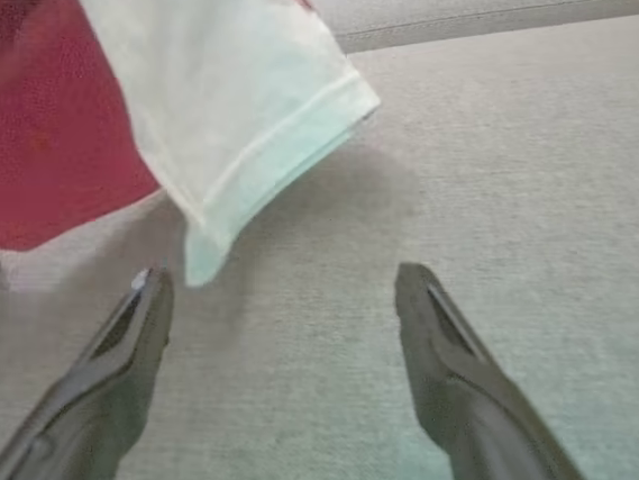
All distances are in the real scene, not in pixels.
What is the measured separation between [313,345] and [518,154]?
0.126 m

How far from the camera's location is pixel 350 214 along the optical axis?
221mm

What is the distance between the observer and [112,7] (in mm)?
147

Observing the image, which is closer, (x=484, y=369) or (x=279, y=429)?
(x=484, y=369)

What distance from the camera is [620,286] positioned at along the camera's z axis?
17.9 cm

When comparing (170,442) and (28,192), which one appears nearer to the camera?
(170,442)

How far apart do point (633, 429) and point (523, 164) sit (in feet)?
0.385

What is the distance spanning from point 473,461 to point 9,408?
0.525 ft

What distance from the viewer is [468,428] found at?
77mm

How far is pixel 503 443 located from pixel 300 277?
13.1cm

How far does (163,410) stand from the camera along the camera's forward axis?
0.546 ft

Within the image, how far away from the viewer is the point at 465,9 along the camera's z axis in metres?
0.529

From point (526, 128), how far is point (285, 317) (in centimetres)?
14.5

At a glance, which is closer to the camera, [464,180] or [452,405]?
[452,405]

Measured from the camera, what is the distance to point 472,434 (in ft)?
0.248

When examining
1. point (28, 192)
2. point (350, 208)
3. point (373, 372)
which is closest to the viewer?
point (373, 372)

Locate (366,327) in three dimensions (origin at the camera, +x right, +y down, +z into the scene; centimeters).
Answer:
(1.5, 2.8, 17.8)

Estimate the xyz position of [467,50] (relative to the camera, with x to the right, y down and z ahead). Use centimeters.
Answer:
(9.0, -11.7, 34.8)

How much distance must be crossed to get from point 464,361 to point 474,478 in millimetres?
17

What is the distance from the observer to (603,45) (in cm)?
32.2

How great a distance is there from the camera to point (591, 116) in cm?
25.5

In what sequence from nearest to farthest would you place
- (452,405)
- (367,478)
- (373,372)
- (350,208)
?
(452,405) → (367,478) → (373,372) → (350,208)

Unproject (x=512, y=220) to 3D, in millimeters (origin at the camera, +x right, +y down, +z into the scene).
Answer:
(70, -7, 207)
